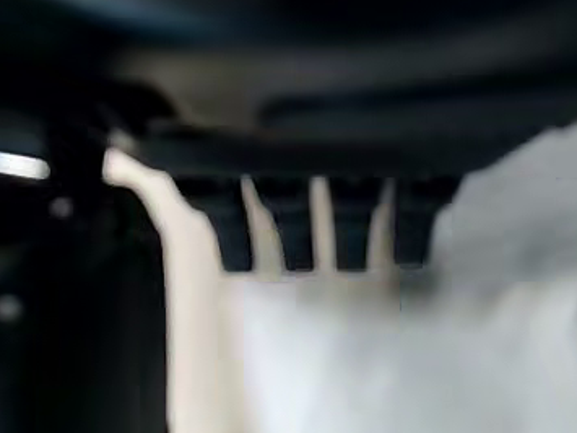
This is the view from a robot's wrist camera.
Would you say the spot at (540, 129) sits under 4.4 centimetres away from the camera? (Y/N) N.
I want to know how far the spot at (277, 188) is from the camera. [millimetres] 110 millimetres.
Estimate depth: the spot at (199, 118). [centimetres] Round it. 7 centimetres.
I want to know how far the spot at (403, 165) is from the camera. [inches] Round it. 3 inches.
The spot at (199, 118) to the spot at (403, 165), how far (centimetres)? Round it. 4 centimetres.
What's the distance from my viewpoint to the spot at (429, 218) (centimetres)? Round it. 13 centimetres.
